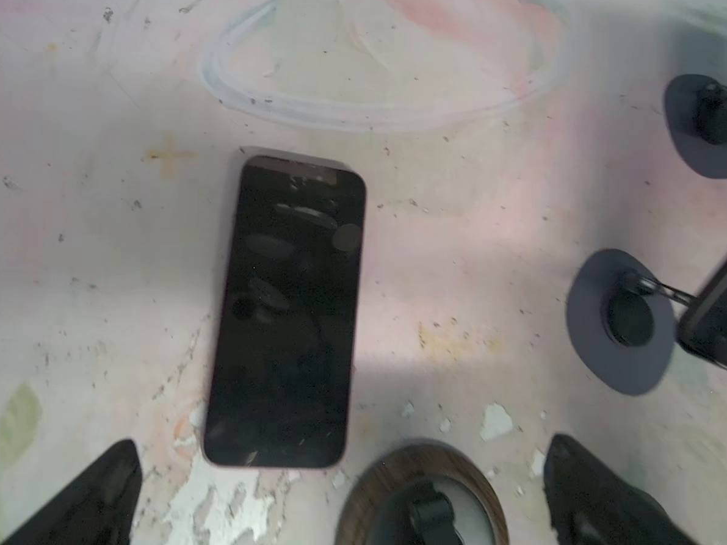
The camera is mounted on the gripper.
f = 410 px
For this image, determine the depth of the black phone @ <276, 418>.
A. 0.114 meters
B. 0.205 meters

B

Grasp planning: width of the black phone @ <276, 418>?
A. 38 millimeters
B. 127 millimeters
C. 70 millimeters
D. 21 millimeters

C

